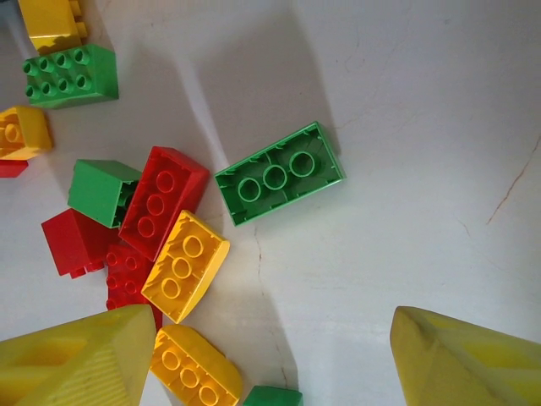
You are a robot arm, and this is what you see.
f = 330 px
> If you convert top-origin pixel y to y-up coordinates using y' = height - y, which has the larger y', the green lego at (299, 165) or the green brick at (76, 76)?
the green brick
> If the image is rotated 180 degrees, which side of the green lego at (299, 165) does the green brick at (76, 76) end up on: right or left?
right
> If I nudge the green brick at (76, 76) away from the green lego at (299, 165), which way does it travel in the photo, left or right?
left
